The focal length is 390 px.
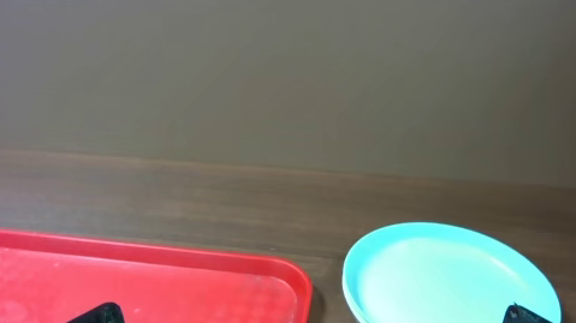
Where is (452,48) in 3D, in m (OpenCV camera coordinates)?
(0.228, -0.156, 0.531)

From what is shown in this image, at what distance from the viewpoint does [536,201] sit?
0.53 meters

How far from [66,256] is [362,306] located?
12.40 inches

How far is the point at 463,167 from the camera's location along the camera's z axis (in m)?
0.59

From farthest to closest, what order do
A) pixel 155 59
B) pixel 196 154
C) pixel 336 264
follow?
pixel 196 154 → pixel 155 59 → pixel 336 264

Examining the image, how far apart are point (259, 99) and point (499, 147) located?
1.225 ft

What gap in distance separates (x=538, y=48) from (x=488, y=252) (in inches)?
11.98

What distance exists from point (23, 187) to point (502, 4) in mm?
714

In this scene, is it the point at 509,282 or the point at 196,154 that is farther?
the point at 196,154

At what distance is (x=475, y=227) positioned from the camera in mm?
470

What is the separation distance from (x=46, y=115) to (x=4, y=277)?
1.294 feet

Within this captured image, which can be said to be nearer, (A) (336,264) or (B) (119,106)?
(A) (336,264)

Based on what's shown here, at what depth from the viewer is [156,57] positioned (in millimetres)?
623

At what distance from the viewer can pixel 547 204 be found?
51.9 centimetres

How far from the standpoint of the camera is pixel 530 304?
12.83 inches

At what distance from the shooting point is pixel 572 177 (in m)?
0.56

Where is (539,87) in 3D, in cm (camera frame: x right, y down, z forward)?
(35.2, -10.4, 52.5)

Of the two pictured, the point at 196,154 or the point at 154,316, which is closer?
the point at 154,316

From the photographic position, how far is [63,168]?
25.73 inches

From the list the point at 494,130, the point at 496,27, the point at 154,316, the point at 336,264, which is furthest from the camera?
the point at 494,130

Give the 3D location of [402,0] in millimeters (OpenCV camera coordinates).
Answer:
(154, -215, 522)

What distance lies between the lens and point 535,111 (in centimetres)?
53.8

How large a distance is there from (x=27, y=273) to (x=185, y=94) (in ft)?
1.11
